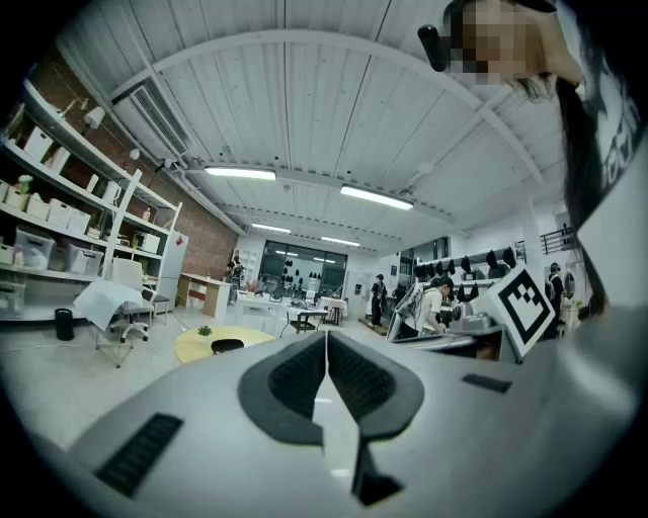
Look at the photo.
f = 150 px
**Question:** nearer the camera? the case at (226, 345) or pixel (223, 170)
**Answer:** The case at (226, 345), it seems.

